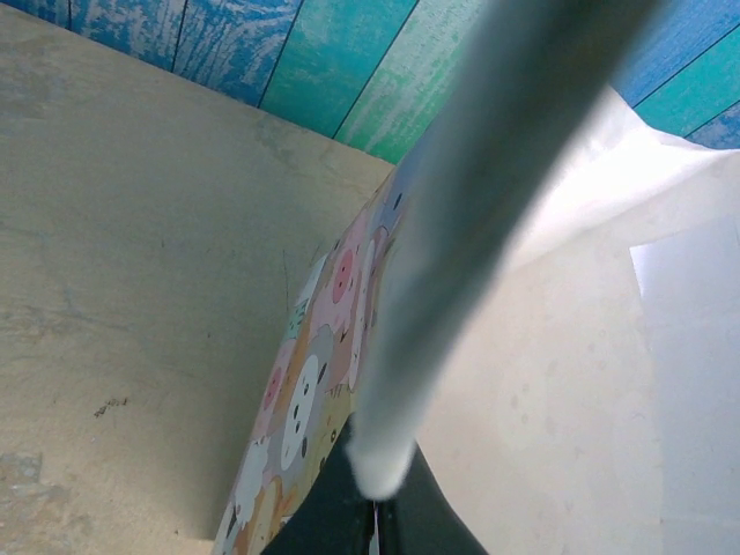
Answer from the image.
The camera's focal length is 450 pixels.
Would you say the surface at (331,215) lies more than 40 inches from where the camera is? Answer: no
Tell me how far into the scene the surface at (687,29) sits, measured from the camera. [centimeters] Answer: 44.1 centimeters
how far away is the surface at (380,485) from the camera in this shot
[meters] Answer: 0.063 meters
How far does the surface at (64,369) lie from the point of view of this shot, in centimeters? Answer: 30.7 centimeters
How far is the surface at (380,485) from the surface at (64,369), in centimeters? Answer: 32.5 centimeters
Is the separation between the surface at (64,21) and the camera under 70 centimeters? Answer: yes
